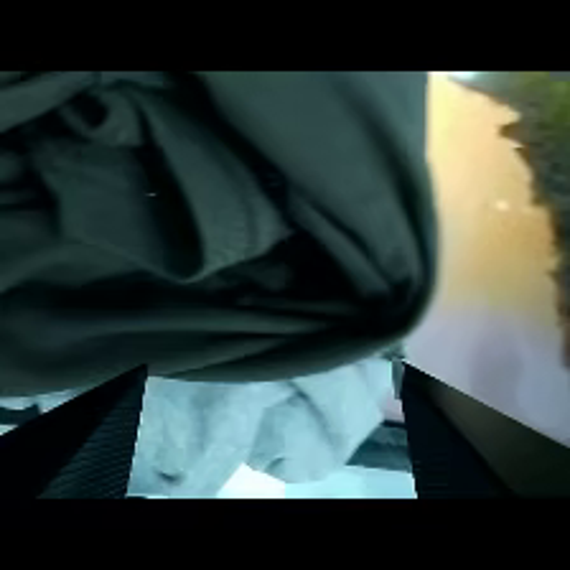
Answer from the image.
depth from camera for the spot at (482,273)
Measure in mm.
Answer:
370 mm
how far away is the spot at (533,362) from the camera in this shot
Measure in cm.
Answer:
41.8 cm
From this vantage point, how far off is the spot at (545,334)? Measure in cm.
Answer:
41.0 cm
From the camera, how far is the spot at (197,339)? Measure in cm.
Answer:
29.2 cm
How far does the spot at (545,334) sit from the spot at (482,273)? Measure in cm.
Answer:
8.0 cm
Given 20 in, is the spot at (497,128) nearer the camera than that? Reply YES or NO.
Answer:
YES
